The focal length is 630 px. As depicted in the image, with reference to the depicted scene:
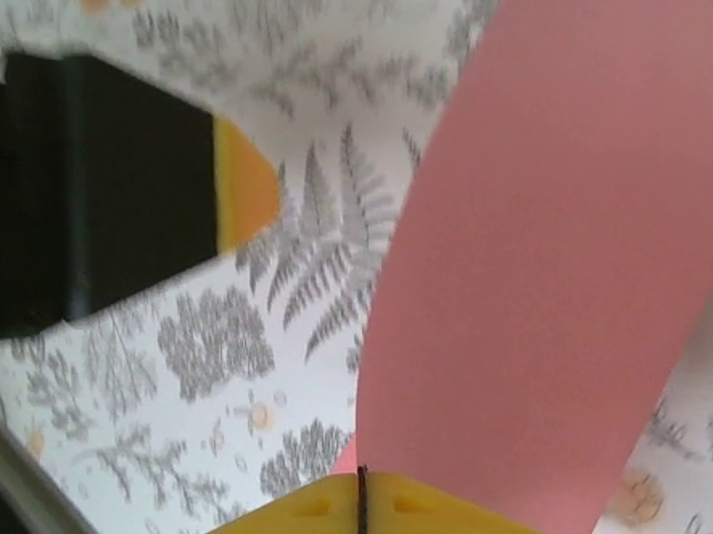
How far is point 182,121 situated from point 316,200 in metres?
0.13

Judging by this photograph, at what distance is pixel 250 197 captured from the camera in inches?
6.51

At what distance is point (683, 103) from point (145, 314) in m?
0.27

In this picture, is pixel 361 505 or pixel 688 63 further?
pixel 688 63

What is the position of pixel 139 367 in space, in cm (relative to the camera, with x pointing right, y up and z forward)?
(-11.1, -5.2, 32.2)

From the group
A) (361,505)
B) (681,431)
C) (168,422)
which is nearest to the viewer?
(361,505)

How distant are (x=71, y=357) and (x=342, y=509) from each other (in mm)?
319

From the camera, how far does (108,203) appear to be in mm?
137

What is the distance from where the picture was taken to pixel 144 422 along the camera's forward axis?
0.31 meters

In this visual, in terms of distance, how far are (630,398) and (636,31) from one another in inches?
3.37

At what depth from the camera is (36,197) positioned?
13.5cm

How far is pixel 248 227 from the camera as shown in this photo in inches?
6.53

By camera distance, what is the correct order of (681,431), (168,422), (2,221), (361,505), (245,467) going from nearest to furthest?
(361,505) → (2,221) → (681,431) → (245,467) → (168,422)

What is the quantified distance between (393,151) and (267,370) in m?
0.11

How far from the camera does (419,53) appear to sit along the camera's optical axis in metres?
0.26

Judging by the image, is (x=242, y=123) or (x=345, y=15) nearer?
(x=345, y=15)

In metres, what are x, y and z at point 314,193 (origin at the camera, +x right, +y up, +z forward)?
(-0.019, 0.032, 0.280)

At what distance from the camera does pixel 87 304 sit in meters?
0.14

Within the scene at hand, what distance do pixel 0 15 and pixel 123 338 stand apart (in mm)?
311

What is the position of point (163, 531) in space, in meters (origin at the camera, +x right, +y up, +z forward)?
(-0.091, -0.124, 0.293)

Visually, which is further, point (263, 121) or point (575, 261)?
point (263, 121)

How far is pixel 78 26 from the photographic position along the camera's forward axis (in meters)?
0.41

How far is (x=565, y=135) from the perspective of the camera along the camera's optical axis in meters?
0.14
